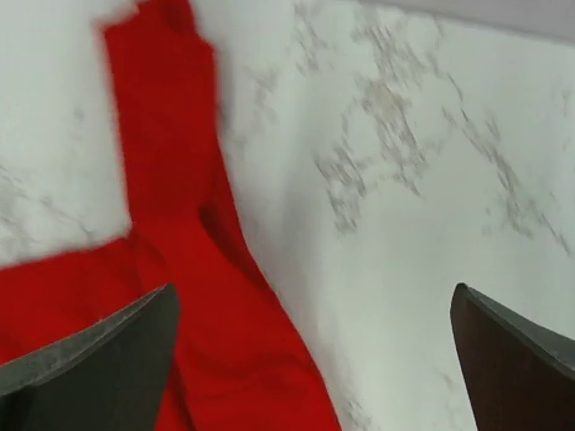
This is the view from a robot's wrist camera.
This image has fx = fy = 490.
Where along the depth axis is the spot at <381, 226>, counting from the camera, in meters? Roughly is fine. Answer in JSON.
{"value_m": 0.28}
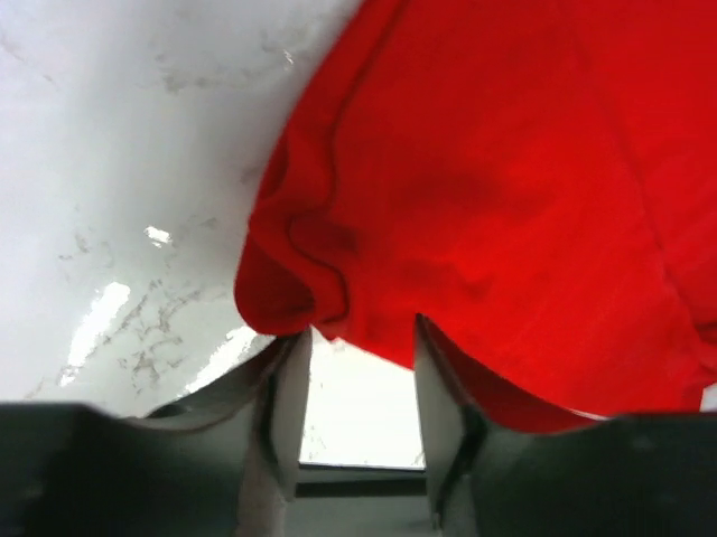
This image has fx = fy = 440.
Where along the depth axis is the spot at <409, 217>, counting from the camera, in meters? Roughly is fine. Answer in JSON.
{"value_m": 0.15}
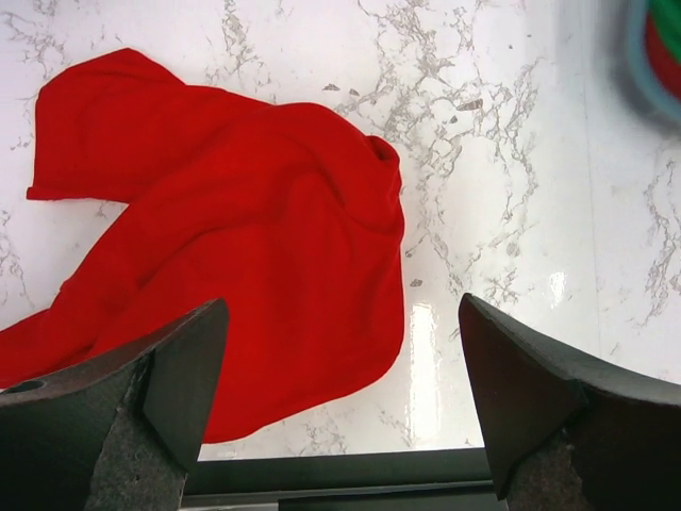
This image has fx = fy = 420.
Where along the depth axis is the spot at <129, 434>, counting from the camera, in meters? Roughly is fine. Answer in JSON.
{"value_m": 0.08}
